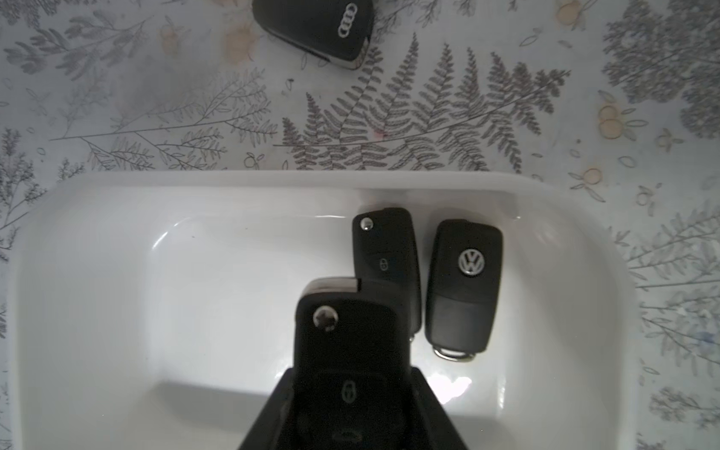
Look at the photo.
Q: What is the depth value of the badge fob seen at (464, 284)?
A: 0.146 metres
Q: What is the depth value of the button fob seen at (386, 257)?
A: 0.150 metres
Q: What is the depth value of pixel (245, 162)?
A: 0.174 metres
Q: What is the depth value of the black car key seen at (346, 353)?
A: 0.078 metres
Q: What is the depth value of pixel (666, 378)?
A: 0.159 metres
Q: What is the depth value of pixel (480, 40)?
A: 0.157 metres
